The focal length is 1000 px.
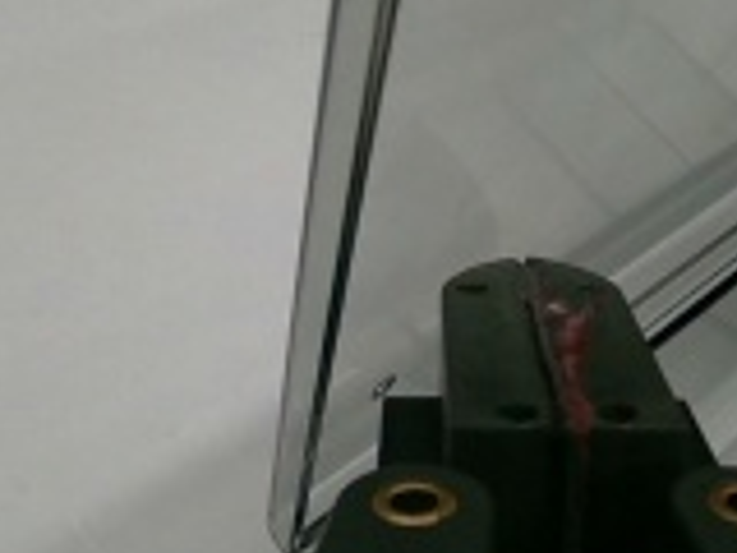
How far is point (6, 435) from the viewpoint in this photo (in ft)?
0.599

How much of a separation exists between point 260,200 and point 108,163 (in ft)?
0.131

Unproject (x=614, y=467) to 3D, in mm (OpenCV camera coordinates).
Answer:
(19, 15, 75)

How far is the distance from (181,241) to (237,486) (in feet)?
0.226

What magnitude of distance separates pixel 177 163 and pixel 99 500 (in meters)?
0.099

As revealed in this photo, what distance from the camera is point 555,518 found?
0.076 meters

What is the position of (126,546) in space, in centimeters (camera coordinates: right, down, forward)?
(-4.0, 4.4, 16.5)

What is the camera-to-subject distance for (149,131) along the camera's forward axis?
0.840ft

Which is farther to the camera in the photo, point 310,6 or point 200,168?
point 310,6

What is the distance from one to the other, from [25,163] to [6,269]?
39 millimetres

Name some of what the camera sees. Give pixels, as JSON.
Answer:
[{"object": "raised lid", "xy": [647, 34]}]

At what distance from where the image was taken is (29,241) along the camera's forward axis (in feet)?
0.731

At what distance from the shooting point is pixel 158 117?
26.1 cm

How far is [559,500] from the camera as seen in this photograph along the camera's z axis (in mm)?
76

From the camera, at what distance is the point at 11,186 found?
0.238m

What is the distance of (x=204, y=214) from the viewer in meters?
0.232
